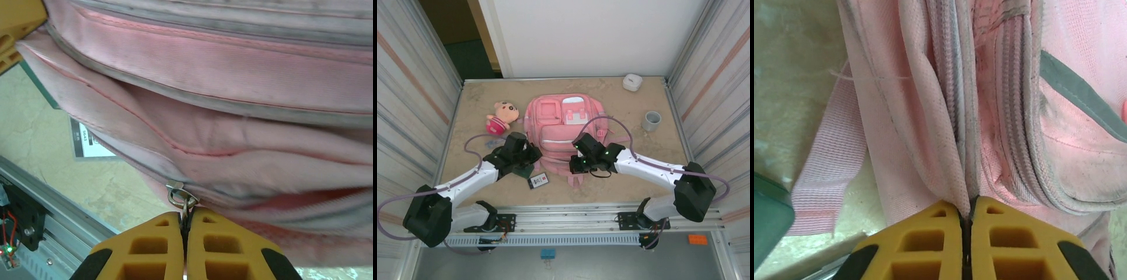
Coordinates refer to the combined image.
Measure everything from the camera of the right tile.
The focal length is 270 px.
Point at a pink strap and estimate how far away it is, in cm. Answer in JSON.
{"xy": [824, 169], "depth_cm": 14.0}
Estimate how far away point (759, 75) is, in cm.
12.0
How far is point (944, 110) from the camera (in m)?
0.083
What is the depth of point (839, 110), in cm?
14.3
